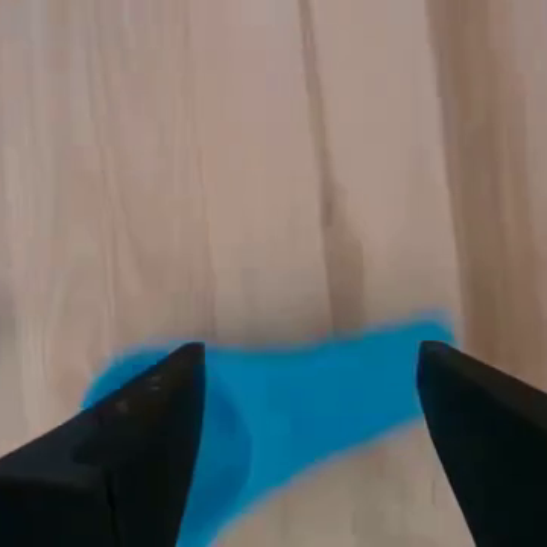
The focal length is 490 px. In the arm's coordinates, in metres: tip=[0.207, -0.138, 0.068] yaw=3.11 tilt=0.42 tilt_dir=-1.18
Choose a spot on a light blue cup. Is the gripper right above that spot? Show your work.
Light blue cup: pixel (297, 403)
Going straight down, the gripper lands at: (334, 338)
Error right in the picture ~ -0.012 m
Error up in the picture ~ -0.022 m
Picture right, in the arm's axes = (cos(yaw), sin(yaw)) = (cos(3.11), sin(3.11)) = (-1.000, 0.032)
Picture up, in the arm's axes = (-sin(yaw), cos(yaw)) = (-0.032, -1.000)
Move = error right * picture right + error up * picture up = -0.012 * (-1.000, 0.032) + (-0.022) * (-0.032, -1.000) = (0.013, 0.022) m
Goal = tip + move = (0.207, -0.138) + (0.013, 0.022) = (0.220, -0.116) m
Length of the move = sqrt(0.013**2 + 0.022**2) = 0.026 m
Lined up (within 0.02 m)? 0.026 >= 0.02, so no
